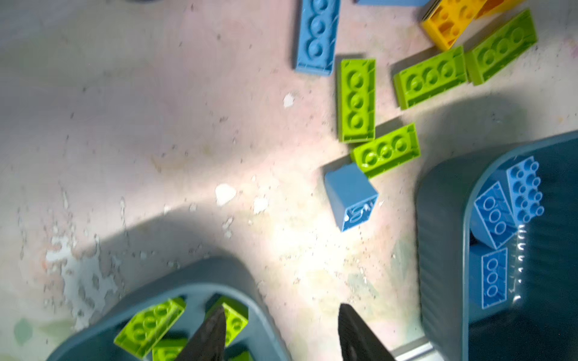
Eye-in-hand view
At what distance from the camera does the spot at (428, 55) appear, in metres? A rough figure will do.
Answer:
0.20 metres
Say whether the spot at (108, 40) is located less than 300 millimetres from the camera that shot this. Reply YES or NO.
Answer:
YES
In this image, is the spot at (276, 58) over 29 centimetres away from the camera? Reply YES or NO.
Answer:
NO
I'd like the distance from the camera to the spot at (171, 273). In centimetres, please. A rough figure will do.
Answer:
20 centimetres
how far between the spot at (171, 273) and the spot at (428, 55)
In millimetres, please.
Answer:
318 millimetres
